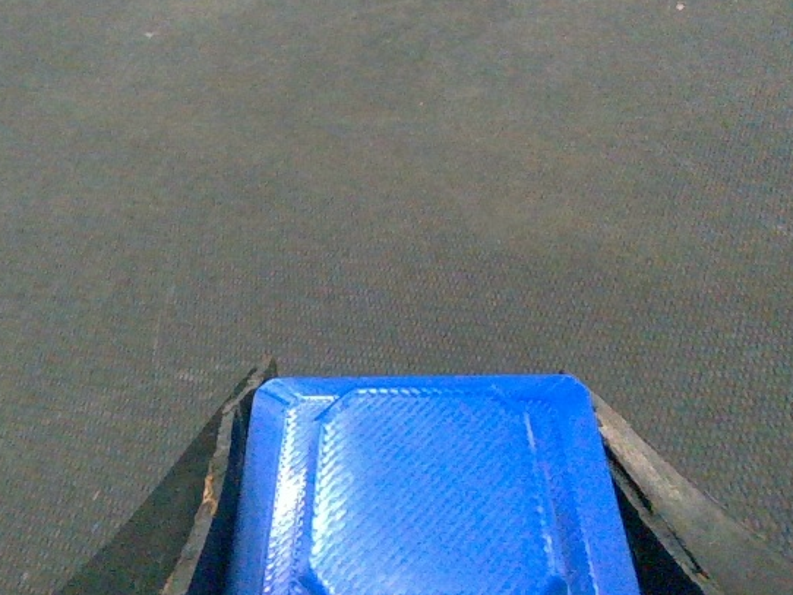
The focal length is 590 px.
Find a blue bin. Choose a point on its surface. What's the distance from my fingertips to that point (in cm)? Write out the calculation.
Where the fingertips would meet: at (409, 399), depth ≈ 10.0 cm
Blue bin: at (392, 489), depth ≈ 6.5 cm
Forward = object depth - fingertip depth = 6.5 - 10.0 = -3.5 cm
Right of the fingertips ≈ -0.5 cm
Down from the fingertips ≈ 0.2 cm
Straight-line distance = sqrt(forward^2 + right^2 + down^2) = sqrt((-3.5)^2 + (-0.5)^2 + 0.2^2) = 3.5 cm
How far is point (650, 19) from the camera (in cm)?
30.9
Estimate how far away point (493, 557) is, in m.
0.061
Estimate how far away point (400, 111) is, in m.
0.276
